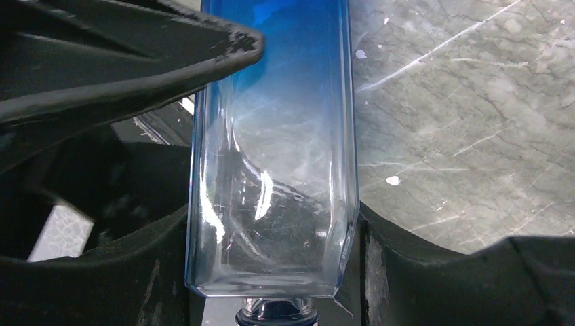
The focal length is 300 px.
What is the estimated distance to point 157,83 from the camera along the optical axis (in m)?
0.083

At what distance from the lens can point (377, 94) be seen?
0.234 m

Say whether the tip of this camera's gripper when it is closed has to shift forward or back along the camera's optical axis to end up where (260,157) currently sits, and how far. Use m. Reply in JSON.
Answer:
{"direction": "back", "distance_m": 0.049}

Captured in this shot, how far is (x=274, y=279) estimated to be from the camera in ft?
0.307

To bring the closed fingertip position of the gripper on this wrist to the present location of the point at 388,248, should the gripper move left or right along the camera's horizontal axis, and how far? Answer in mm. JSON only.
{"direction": "right", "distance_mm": 31}

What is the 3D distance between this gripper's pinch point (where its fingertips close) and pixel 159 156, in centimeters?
8.1

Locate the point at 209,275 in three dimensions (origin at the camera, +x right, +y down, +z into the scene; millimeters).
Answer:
(-27, 37, 94)

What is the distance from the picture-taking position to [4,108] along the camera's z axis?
6.6 cm

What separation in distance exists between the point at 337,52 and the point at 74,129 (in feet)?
0.281

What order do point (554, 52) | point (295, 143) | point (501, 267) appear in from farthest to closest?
point (554, 52), point (295, 143), point (501, 267)

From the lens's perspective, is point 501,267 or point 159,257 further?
point 159,257

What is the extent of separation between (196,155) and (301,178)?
0.037 m

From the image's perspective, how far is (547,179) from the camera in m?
0.209

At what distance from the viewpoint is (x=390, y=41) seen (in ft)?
0.721

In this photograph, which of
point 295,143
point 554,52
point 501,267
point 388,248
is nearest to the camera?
point 501,267

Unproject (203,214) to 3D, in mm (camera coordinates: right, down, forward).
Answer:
(-30, 18, 98)

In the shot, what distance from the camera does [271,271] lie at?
94mm

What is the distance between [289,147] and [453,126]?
0.173 m

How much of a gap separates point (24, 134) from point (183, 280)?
0.202 feet

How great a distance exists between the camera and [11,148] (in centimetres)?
7.0

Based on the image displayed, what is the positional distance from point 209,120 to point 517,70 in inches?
8.25

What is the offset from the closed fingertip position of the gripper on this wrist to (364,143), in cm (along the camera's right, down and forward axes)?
(6.7, -3.4, 10.1)

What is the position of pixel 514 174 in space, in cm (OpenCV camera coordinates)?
(16.4, 1.0, 21.5)

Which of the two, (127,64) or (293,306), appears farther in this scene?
(293,306)

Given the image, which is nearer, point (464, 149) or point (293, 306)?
point (293, 306)

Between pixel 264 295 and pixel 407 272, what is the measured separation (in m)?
0.051

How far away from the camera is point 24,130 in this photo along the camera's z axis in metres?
0.069
